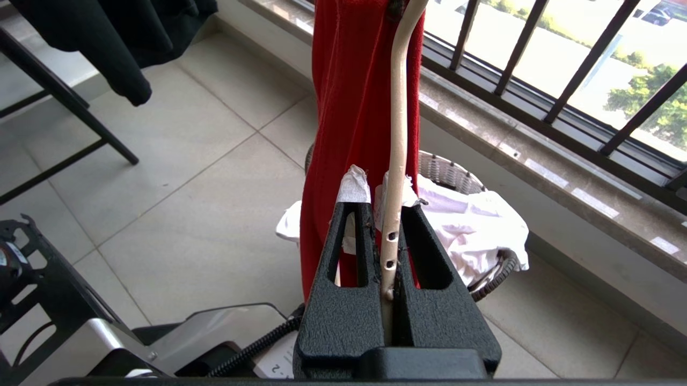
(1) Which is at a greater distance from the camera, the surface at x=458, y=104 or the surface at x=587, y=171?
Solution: Looks like the surface at x=458, y=104.
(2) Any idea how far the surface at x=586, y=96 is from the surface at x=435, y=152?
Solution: roughly 0.375 meters
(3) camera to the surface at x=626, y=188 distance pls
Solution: The surface at x=626, y=188 sits about 0.737 meters away.
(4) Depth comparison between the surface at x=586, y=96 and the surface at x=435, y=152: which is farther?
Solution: The surface at x=435, y=152.
